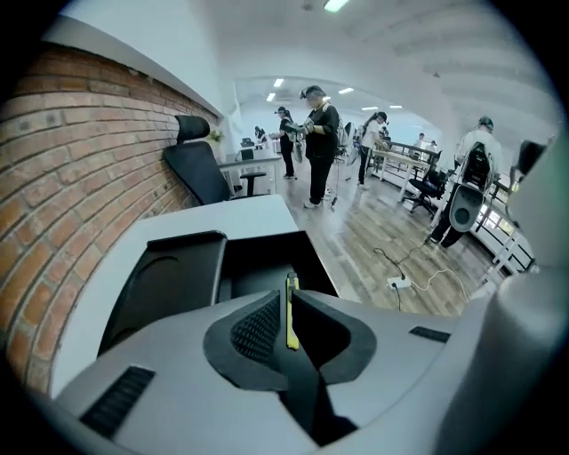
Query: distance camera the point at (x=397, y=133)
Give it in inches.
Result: 112.1 in
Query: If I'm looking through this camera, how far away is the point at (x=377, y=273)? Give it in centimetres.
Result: 96.6 cm
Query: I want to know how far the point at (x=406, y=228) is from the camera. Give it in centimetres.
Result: 136.3 cm
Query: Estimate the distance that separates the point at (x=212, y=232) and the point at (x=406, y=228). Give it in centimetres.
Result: 202.5 cm
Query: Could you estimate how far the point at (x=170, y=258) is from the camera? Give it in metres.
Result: 0.151 m
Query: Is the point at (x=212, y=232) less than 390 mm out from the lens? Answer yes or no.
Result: yes
